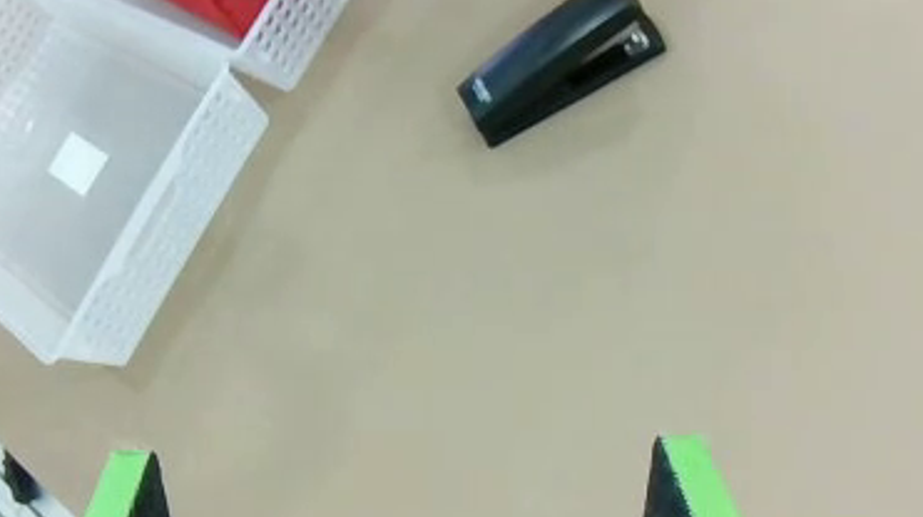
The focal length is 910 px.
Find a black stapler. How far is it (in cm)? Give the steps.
Position in the image: (600, 36)
Endpoints: (465, 107), (641, 9)
Size in the image = sqrt((641 - 465)**2 + (107 - 9)**2) = 201 px
Physical size ~ 11.2 cm
Distance = focal length * physical size / size in the image = 910 * 11.2 / 201 = 50.7 cm
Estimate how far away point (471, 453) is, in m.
0.470
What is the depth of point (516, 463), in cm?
46.0
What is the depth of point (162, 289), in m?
0.575
